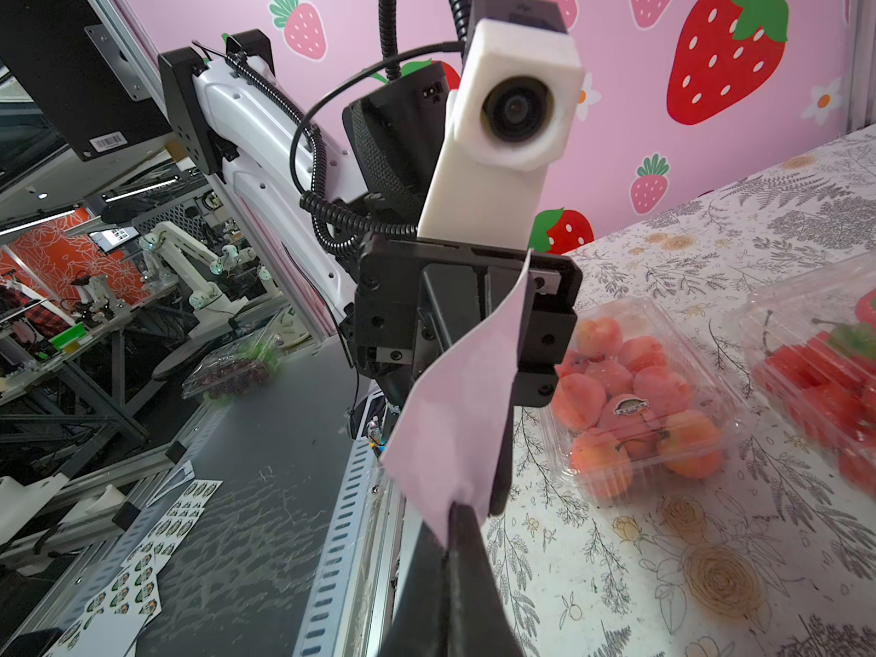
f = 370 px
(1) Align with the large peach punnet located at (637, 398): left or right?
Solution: right
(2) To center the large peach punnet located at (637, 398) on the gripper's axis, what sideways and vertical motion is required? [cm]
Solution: 15 centimetres right, 10 centimetres down
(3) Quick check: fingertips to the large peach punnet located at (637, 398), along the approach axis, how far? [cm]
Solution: 18 centimetres
